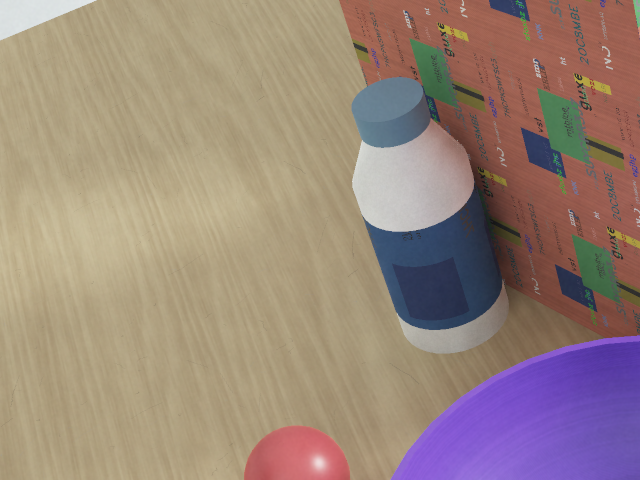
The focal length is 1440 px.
* **the bottle at (425, 221) z-depth:** 590 millimetres.
* **the point at (510, 397) ↔ the point at (435, 397) distance:** 74 millimetres.
* **the point at (470, 68) camera depth:** 571 millimetres.
* **the point at (260, 19) camera distance:** 912 millimetres.
* **Distance (the bottle at (425, 221), the point at (260, 19)):** 357 millimetres.
